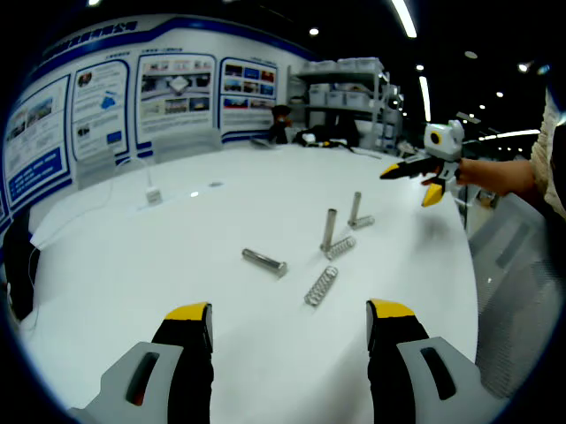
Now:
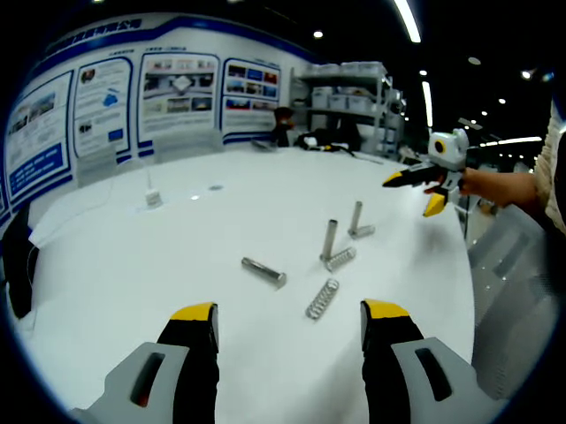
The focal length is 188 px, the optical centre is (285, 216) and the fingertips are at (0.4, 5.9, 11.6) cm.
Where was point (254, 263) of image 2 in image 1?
[255, 254]
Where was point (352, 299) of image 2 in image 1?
[352, 287]
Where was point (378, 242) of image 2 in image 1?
[378, 232]
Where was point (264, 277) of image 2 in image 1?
[265, 267]
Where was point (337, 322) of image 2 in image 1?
[337, 310]
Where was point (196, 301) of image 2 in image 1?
[191, 301]
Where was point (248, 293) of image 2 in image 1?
[249, 284]
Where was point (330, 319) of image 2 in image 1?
[329, 305]
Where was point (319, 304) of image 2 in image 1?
[318, 290]
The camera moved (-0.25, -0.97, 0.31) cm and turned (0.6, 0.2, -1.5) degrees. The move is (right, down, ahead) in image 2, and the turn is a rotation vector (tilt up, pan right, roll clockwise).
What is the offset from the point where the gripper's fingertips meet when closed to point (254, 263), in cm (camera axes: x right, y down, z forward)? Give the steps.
In image 1: (255, 254)
Lens distortion: small
With the camera's turn undone = (255, 254) rotated by (-0.6, -0.2, 1.5) degrees = (253, 255)
Disparity in y = 255 - 263 = -8 px, too small to triangulate
Depth by eye ≈ 21.1 cm
Right of the camera ≈ -3.6 cm
Down from the camera ≈ 5.5 cm
Offset = (right, down, depth) - fingertips = (-3.6, 5.5, 21.1) - (0.4, 5.9, 11.6) = (-4.0, -0.4, 9.5) cm
Would the fingertips close on that exact spot? no
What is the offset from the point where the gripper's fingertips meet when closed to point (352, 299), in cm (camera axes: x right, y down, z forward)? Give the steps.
In image 1: (352, 287)
Lens distortion: too large to triangulate
Depth by eye ≈ 18.3 cm
Right of the camera ≈ 7.3 cm
Down from the camera ≈ 9.2 cm
Offset = (right, down, depth) - fingertips = (7.3, 9.2, 18.3) - (0.4, 5.9, 11.6) = (6.9, 3.3, 6.7) cm
Would the fingertips close on that exact spot? no
